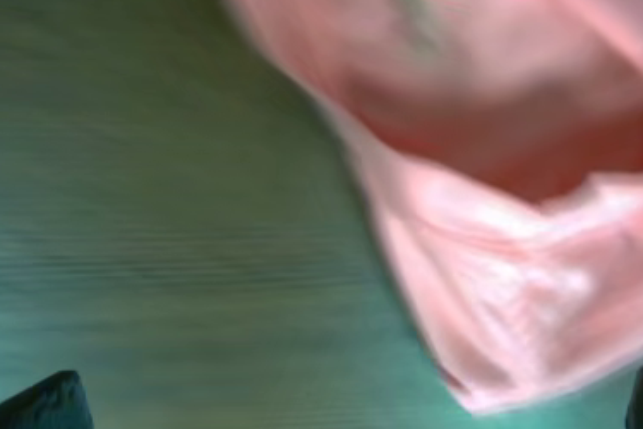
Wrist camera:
Q1. The pink cloth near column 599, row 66, left or right of the fingertips, and how much? Round it. Say it as you would aloud.
A1. Right six centimetres.

Q2. I want to know how far the pink cloth is from the camera. Round it. Say it as you would aloud.
A2. Fourteen centimetres.

Q3. wrist view, how much up or down to line the jaws with the pink cloth? Round it. Say it as you would aloud.
A3. Up four centimetres.

